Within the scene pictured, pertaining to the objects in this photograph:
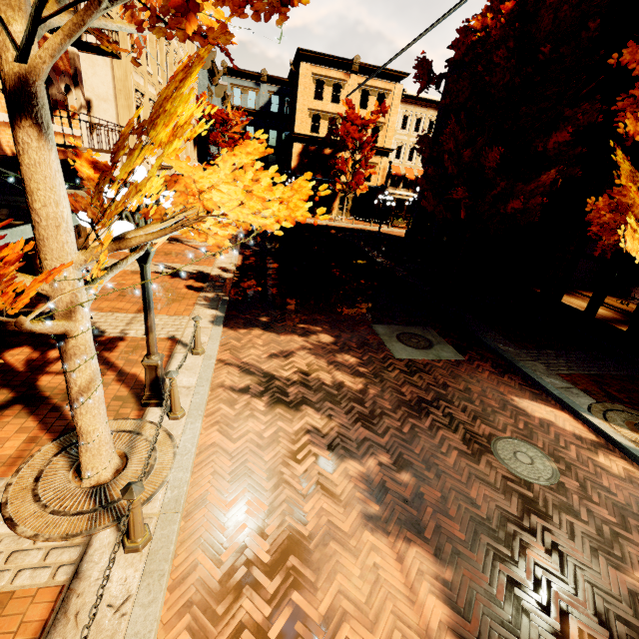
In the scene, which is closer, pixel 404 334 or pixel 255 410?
pixel 255 410

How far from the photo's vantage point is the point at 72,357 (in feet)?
10.7

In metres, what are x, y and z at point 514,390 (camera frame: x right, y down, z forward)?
(4.63, 1.69, 7.57)

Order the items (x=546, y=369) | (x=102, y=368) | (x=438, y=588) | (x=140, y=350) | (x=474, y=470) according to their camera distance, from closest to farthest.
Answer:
1. (x=438, y=588)
2. (x=474, y=470)
3. (x=102, y=368)
4. (x=140, y=350)
5. (x=546, y=369)

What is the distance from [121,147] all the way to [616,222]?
815 cm

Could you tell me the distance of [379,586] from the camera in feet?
11.5

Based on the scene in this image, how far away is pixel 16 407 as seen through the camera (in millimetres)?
4977

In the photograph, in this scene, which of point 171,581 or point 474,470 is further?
point 474,470

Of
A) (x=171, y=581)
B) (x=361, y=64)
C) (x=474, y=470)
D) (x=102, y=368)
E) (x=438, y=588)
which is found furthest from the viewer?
(x=361, y=64)

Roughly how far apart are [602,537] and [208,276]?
11945 millimetres

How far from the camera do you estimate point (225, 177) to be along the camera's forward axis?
10.9 ft

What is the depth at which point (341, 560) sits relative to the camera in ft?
12.1

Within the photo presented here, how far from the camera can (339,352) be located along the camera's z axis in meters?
8.16

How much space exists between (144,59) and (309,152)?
2452 centimetres

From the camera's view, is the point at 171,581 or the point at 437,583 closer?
the point at 171,581

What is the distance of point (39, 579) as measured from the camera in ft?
10.0

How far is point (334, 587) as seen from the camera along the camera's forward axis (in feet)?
11.2

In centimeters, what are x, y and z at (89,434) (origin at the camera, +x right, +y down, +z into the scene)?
(-265, 133, 368)

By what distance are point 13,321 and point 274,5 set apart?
2997 millimetres

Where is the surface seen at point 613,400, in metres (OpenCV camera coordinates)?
(6.93, 1.92, 7.53)

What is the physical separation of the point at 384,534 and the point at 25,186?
16.8 ft

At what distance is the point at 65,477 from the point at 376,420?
4686 mm

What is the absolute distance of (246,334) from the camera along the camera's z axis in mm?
8383
